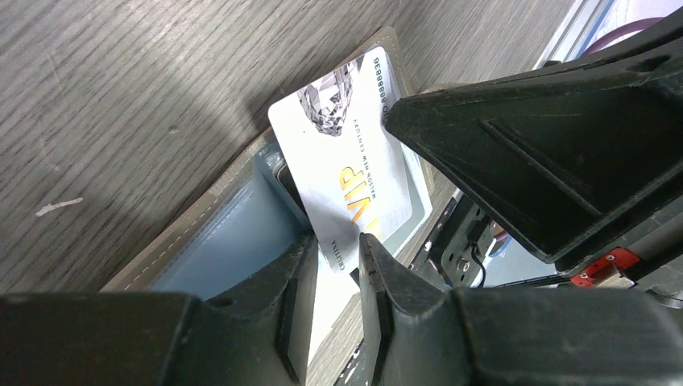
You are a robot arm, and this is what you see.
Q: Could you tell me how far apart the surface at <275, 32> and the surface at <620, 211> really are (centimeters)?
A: 12.1
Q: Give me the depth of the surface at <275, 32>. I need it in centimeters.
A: 11.3
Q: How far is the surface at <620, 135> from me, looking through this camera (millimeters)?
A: 104
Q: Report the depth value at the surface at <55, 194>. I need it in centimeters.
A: 8.5
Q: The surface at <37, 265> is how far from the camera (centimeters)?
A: 8.7
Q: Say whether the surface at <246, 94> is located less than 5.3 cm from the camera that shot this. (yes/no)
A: No.
